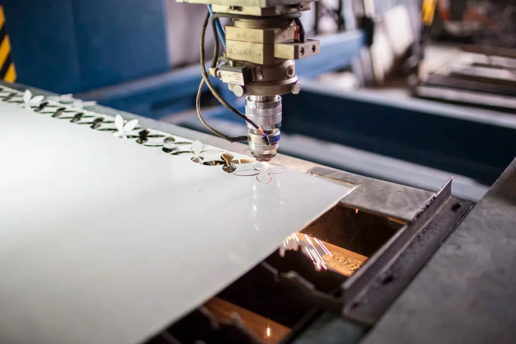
<question>Along the viewing direction, how far away is the cutting nozzle?</question>
<answer>112.2 cm</answer>
<question>Could you work out the distance between the blue cable @ (219, 28) and the cutting nozzle @ (265, 124)?</question>
<answer>16.2 cm</answer>
<question>which is nearer, the cut-out floral shape @ (262, 171) or point (277, 227)</question>
<answer>point (277, 227)</answer>
<question>I'd like to know the distance between the cut-out floral shape @ (262, 171) and point (154, 226).</question>
<answer>24.3 cm</answer>
<question>What's the camera's distance to the blue cable @ (219, 28)?</question>
<answer>110.9 cm</answer>
<question>How far off is the black cable @ (209, 84) from whoever took this picture?</question>
<answer>112.5 cm</answer>
